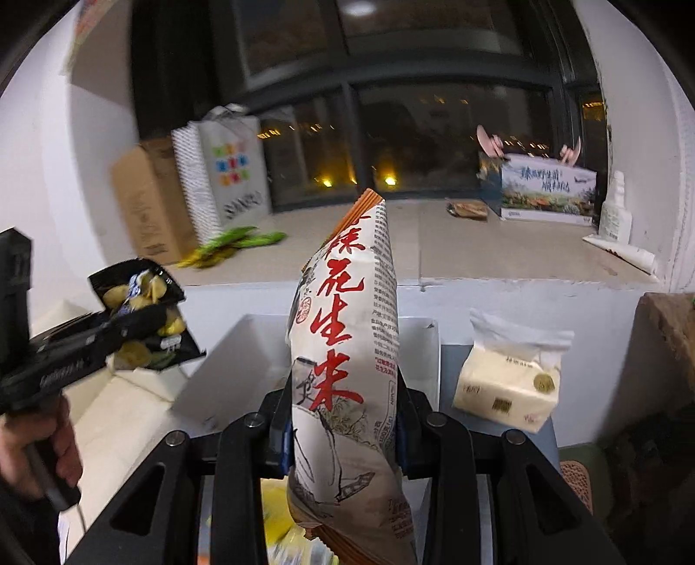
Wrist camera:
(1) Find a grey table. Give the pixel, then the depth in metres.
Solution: (469, 418), 0.30 m
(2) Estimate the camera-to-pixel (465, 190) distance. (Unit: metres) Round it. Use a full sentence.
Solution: The camera sees pixel (465, 190) at a depth of 0.75 m.
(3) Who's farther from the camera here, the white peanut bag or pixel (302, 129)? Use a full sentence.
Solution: Seen from the camera, of the white peanut bag and pixel (302, 129) the further one is pixel (302, 129).
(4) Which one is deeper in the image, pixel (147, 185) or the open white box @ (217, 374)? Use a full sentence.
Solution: Between the open white box @ (217, 374) and pixel (147, 185), the more distant from the lens is pixel (147, 185).
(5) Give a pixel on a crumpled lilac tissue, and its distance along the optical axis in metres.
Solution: There isn't a crumpled lilac tissue in this view.
